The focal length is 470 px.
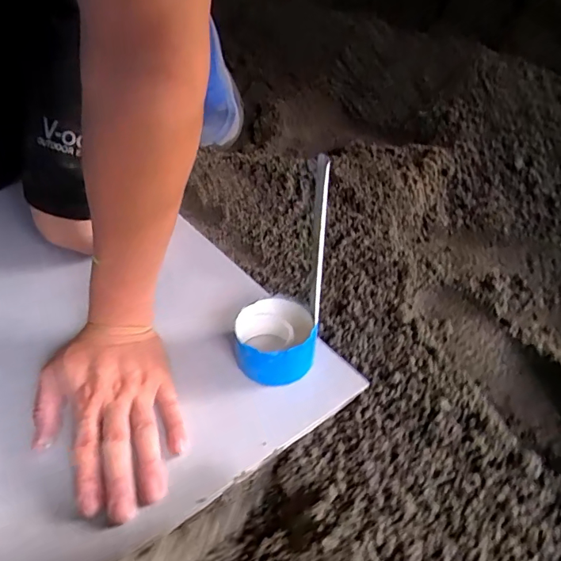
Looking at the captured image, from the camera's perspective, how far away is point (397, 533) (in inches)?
13.00

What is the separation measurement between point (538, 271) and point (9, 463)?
2.035 ft

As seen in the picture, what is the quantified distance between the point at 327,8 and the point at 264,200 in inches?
26.72

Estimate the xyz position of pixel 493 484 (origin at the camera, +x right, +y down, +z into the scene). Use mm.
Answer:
(163, 157, 362)

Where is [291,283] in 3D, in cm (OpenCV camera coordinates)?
(1.2, 0.3, 53.7)

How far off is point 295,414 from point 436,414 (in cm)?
12.0

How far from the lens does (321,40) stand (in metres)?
1.032

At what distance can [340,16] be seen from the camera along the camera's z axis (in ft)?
3.454

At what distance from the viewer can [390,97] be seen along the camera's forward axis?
0.918 metres

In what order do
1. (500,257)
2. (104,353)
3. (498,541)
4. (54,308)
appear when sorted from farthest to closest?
1. (500,257)
2. (54,308)
3. (104,353)
4. (498,541)

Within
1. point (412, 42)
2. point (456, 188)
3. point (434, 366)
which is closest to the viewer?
point (434, 366)

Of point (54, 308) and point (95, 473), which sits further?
point (54, 308)

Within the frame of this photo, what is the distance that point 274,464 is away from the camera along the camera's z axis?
39.4cm

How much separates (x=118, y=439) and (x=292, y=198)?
1.348 feet

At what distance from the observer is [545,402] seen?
0.463 metres

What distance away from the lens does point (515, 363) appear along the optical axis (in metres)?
0.492

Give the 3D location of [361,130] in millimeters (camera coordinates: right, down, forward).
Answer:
(152, -281, 881)

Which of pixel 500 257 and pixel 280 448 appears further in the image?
pixel 500 257

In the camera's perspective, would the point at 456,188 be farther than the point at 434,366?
Yes

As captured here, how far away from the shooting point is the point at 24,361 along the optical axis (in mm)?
444

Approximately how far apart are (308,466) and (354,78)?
80.9 cm

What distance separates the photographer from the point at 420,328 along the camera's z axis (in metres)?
0.470

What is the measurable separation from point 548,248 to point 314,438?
1.463 feet
